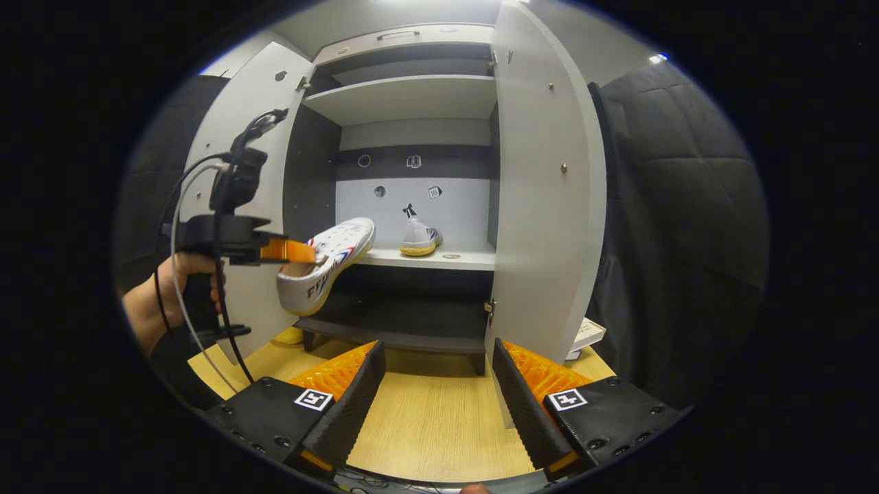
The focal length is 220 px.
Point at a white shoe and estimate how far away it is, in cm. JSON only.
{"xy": [422, 237], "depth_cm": 41.2}
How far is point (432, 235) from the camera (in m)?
0.441
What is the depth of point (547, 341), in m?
0.155
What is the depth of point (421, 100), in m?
0.433
